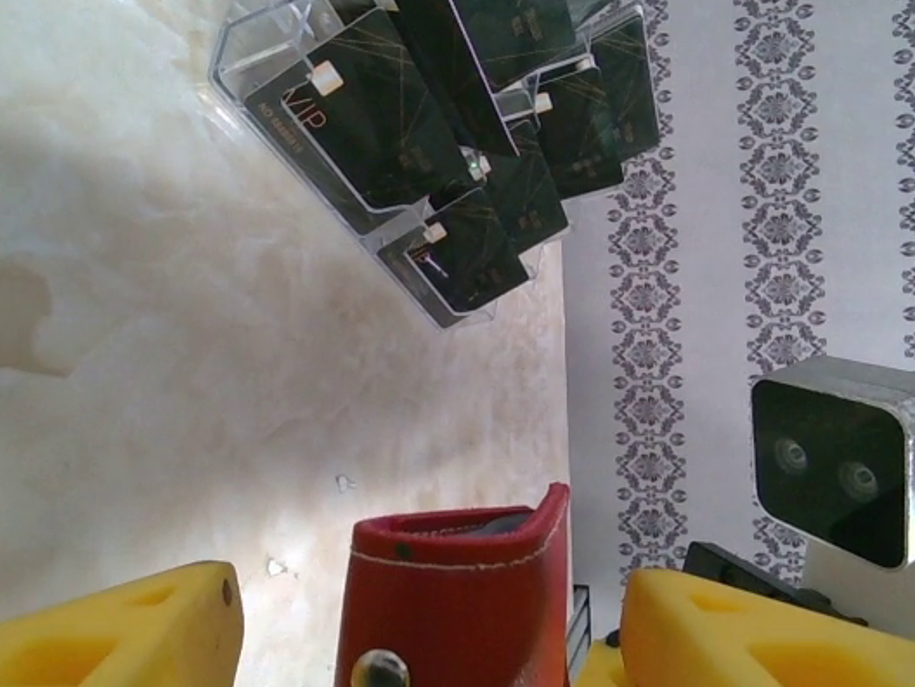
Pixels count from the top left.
**How far off is the wallet located at (451, 637) from the hand's fingertips?**
About 1.7 centimetres straight-line.

**Is the black VIP card located at (375, 118) positioned less than 30 centimetres from the arm's fingertips? Yes or no?**
yes

